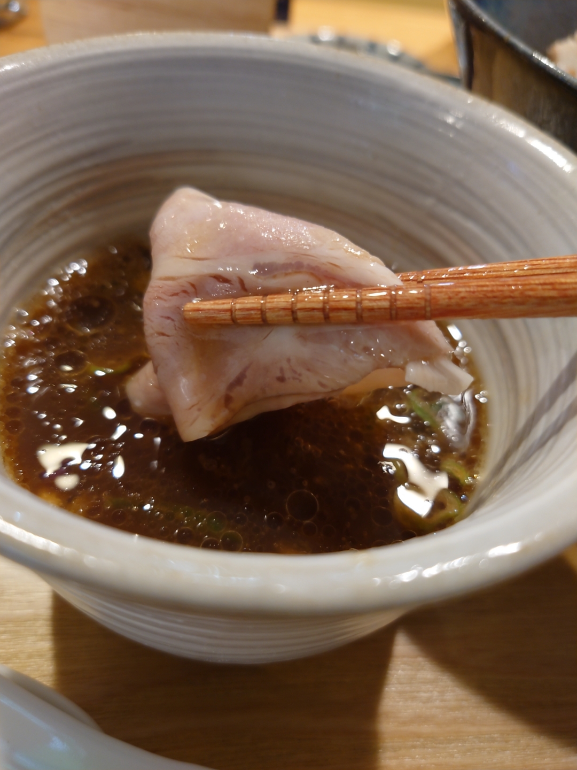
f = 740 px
What's the range from the camera to the spot at pixel (293, 371)? Say it as you would aloud.
Answer: thirteen centimetres
What's the range from the camera to the pork slice located at (264, 353)? Say it as you would aloud.
Answer: thirteen centimetres
What's the range from the camera to the spot at pixel (146, 164)? Say it as you would aloud.
Answer: seventeen centimetres
What's the range from the camera to the spot at pixel (455, 161)? Say it as you would aloud.
Answer: fifteen centimetres
What's the range from the camera to the spot at pixel (558, 163)? Say it as you would aloud.
Answer: thirteen centimetres
how far away is the spot at pixel (558, 163) from the spot at pixel (293, 371)
Say it as you would aloud.
Answer: six centimetres
